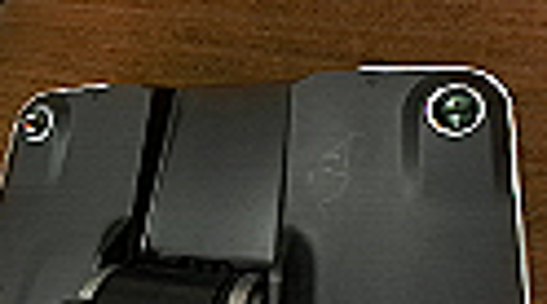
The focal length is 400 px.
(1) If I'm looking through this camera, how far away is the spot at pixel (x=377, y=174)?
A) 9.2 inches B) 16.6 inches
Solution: B
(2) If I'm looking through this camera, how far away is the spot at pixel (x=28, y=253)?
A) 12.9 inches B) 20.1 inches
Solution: B
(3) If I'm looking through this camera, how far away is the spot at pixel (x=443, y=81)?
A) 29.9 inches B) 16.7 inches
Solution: B
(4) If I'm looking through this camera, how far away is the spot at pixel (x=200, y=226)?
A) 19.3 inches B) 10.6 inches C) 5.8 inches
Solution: A
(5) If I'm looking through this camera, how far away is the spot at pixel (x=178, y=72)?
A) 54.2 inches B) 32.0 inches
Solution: B
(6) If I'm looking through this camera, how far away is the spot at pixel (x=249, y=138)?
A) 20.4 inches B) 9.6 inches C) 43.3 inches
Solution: A
